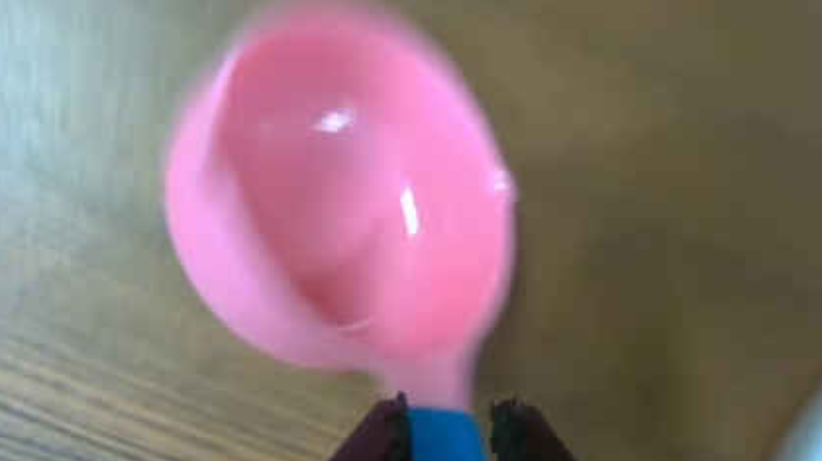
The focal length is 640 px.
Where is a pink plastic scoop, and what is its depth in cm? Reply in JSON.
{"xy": [342, 191], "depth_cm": 15.4}
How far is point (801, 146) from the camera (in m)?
0.199
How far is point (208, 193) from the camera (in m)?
0.148
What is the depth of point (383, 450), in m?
0.076
